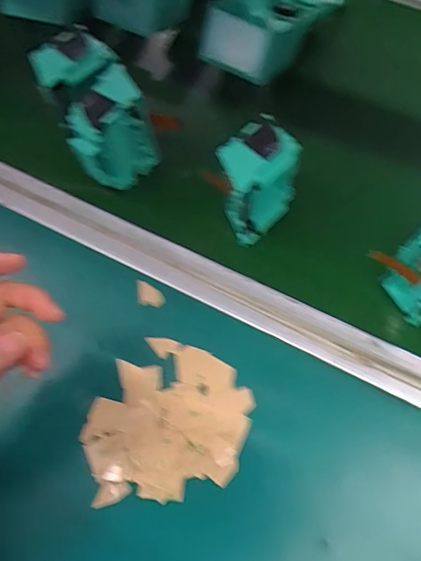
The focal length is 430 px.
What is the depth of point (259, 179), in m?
0.333
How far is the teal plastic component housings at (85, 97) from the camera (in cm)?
39.7
